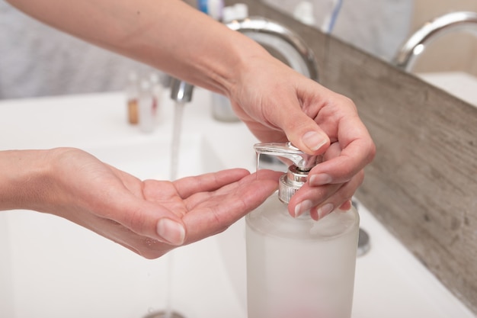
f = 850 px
Prompt: closer to camera: the pump nozzle located at (293, 170) or the chrome faucet located at (267, 40)?
a) the chrome faucet
b) the pump nozzle
Response: b)

Prompt: I'd like the distance from the camera to the spot at pixel (82, 172).
a) 58.5 cm
b) 126.3 cm
c) 27.1 cm
Response: a)

Prompt: Quick one: depth of the small glass bottle located at (132, 98)?
a) 95.4 cm
b) 45.7 cm
Response: a)

Prompt: Is the spot at pixel (219, 154) located more distant from the camera compared to the spot at pixel (438, 30)?
a) No
b) Yes
Response: b)

